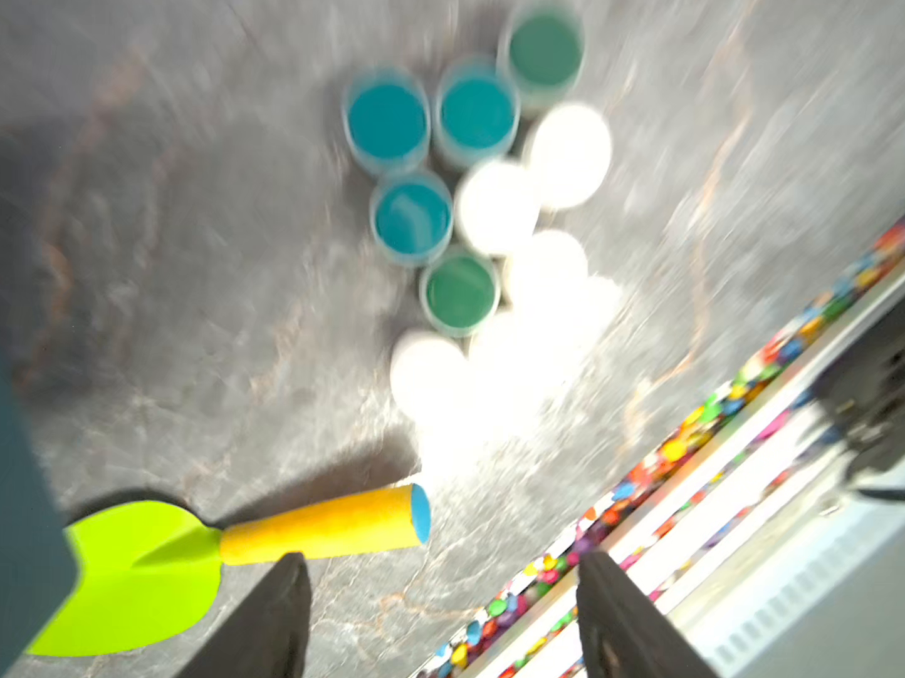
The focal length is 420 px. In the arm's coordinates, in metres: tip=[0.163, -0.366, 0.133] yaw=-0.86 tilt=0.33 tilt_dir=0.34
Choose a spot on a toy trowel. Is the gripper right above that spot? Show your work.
Toy trowel: pixel (314, 527)
Going straight down, the gripper lands at: (412, 420)
Offset right in the image ≈ -0.045 m
Offset up in the image ≈ -0.047 m
Image right, in the arm's axes = (cos(yaw), sin(yaw)) = (cos(-0.86), sin(-0.86)) = (0.652, -0.758)
Image up, in the arm's axes = (-sin(yaw), cos(yaw)) = (0.758, 0.652)
Move = offset right · image right + offset up · image up = -0.045 · (0.652, -0.758) + (-0.047) · (0.758, 0.652) = (-0.065, 0.003) m
Goal = tip + move = (0.163, -0.366) + (-0.065, 0.003) = (0.098, -0.363) m
Length of the move = √((-0.065)² + 0.003²) = 0.065 m
Lined up (within 0.02 m)? 0.065 ≥ 0.02, so no
